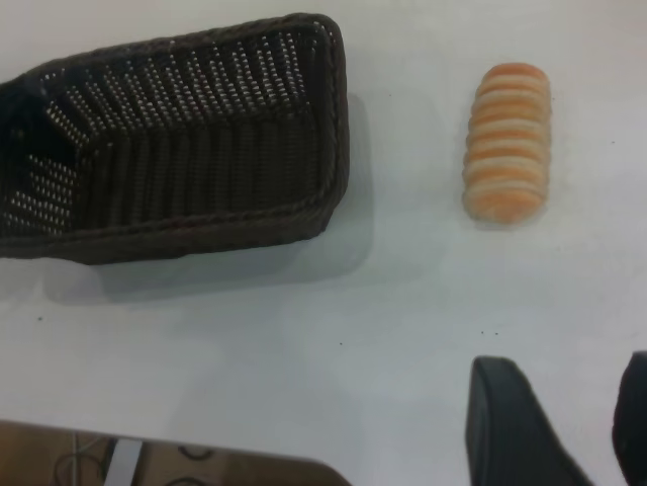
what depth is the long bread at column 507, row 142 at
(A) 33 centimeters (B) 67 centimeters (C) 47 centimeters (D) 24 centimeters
(C)
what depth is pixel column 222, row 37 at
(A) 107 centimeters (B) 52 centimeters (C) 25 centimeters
(B)
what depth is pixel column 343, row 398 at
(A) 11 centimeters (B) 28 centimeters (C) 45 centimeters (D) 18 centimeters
(C)
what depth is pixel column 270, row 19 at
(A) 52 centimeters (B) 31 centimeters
(A)
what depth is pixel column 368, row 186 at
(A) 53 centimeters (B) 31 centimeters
(A)
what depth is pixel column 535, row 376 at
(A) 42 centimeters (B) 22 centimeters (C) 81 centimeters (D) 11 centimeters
(A)
